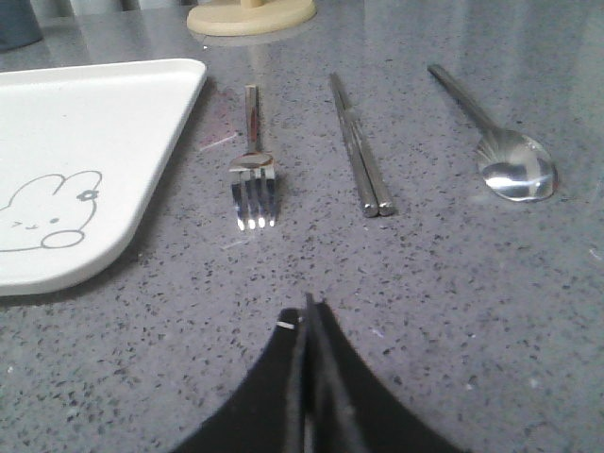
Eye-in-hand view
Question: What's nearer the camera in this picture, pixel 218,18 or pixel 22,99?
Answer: Pixel 22,99

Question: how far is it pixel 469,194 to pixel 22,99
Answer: 35.6 cm

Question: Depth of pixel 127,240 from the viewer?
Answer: 20.8 cm

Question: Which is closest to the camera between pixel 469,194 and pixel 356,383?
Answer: Pixel 356,383

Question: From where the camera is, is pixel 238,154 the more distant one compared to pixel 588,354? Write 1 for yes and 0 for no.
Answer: 1

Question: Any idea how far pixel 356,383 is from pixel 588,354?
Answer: 11.4 cm

